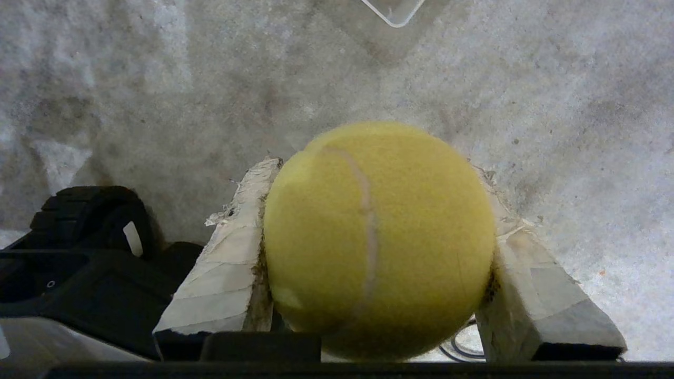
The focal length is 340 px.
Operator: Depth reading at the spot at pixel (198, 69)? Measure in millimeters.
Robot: 393 millimeters
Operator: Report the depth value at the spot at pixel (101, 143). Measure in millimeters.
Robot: 436 millimeters
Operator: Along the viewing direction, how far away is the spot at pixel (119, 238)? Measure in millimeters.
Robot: 424 millimeters
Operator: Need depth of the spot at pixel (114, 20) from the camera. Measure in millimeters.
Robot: 375 millimeters
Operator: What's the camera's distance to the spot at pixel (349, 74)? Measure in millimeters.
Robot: 389 millimeters
